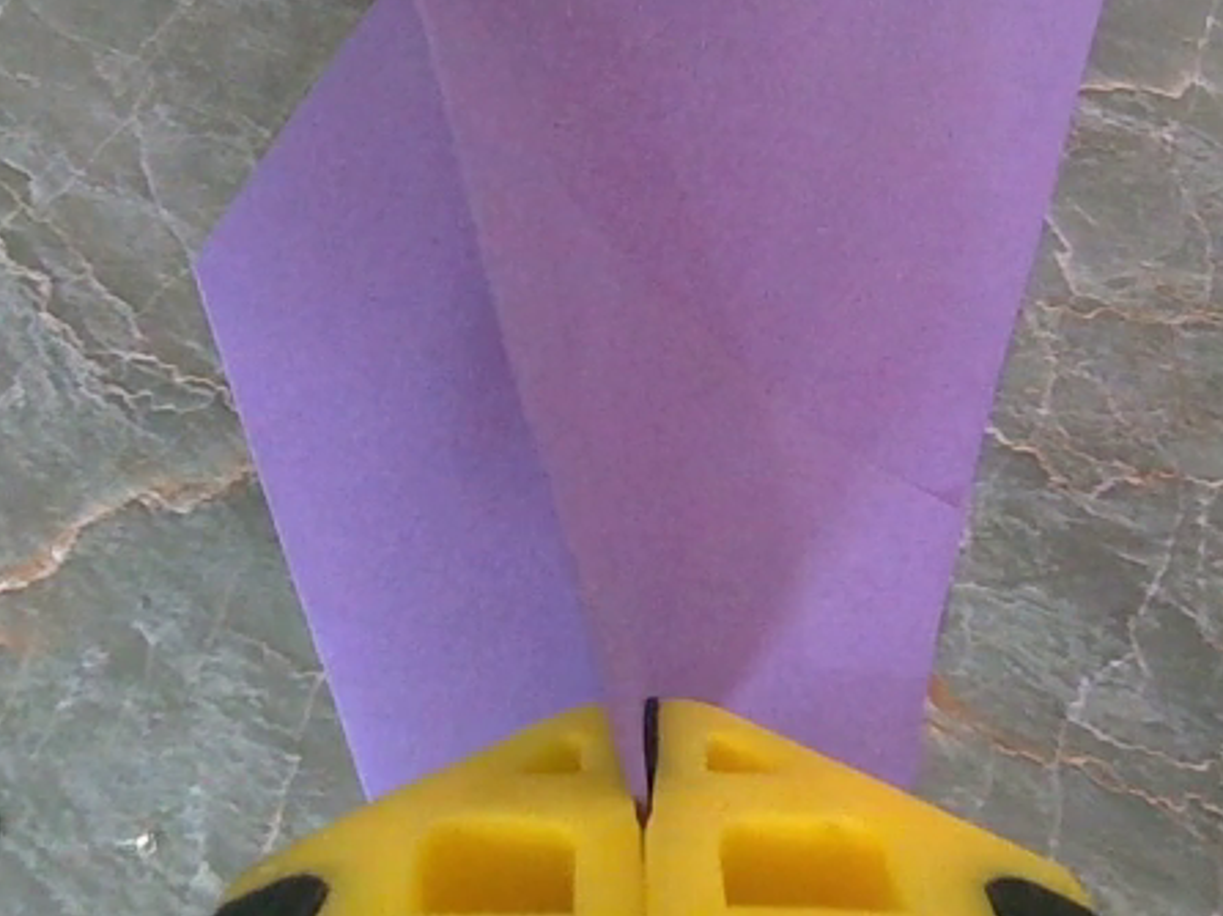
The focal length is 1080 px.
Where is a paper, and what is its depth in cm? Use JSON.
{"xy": [755, 94], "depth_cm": 14.4}
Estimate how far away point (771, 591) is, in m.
0.116
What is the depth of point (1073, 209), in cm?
14.1
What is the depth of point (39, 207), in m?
0.136
